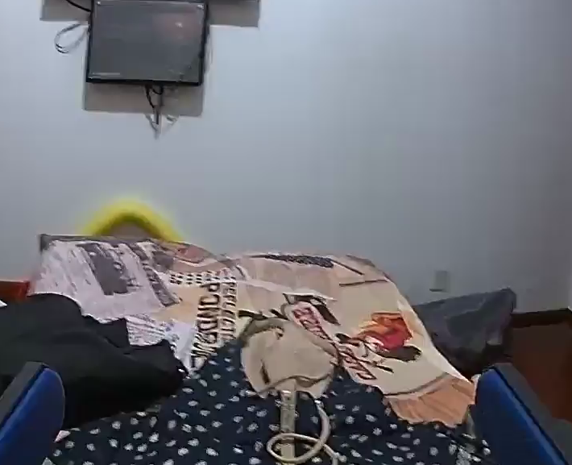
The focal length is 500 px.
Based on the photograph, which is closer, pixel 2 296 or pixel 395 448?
pixel 395 448

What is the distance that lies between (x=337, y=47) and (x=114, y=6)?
0.779 m

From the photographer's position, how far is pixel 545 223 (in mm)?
2082

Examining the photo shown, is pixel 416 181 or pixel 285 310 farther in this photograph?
pixel 416 181

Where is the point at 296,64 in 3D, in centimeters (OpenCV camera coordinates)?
(3.7, -58.0, 164.8)

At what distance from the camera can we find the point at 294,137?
1.718 meters

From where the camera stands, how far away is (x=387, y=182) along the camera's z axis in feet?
6.055

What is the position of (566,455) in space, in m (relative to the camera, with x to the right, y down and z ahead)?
(0.053, 0.042, 0.075)

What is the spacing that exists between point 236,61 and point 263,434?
4.449 ft

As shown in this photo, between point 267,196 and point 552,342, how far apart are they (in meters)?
1.468

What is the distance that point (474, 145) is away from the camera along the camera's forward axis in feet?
6.202

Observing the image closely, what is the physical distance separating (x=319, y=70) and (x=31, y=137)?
102.9cm

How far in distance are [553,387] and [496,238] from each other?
69.9cm

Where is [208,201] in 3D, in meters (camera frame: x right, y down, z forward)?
(-0.271, -0.110, 1.711)

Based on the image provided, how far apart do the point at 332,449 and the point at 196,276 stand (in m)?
0.531

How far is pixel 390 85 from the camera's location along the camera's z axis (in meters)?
1.745

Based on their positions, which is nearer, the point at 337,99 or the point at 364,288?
the point at 364,288

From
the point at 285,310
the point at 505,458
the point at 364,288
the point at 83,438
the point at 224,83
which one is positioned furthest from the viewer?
the point at 224,83

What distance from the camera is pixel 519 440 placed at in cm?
8.9

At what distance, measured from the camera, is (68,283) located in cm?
80.4

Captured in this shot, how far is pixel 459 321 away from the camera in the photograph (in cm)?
171.9

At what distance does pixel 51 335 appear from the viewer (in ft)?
1.874

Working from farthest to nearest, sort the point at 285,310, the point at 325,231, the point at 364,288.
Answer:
1. the point at 325,231
2. the point at 364,288
3. the point at 285,310
